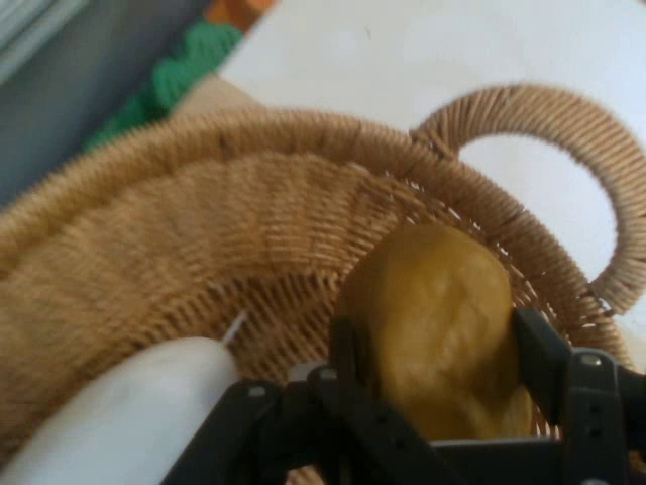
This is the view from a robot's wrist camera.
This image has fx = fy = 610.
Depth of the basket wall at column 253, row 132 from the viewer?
About 247 millimetres.
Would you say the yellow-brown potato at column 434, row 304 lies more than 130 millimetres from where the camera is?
Yes.
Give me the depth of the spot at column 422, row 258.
About 175 millimetres.
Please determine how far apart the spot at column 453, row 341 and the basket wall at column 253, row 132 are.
About 128 millimetres.
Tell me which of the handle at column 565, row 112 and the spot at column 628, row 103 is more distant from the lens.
The spot at column 628, row 103.
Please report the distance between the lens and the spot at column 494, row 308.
About 170 millimetres.
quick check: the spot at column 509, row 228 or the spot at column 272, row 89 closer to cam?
The spot at column 509, row 228.
